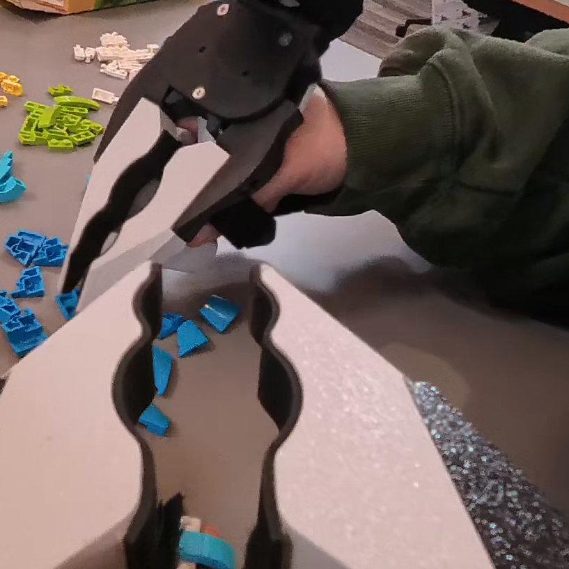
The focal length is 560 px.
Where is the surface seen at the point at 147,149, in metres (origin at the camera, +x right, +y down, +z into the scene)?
(-0.066, -0.062, 0.260)

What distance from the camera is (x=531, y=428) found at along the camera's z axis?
30.7cm

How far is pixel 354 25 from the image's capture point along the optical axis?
346.7 cm

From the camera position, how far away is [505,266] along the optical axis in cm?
36.8

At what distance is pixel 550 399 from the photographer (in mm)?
331

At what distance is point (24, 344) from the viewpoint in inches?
9.31

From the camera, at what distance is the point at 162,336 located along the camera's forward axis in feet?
0.88

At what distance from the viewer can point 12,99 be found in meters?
0.39

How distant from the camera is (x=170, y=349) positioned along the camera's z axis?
266mm

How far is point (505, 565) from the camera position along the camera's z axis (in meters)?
0.07
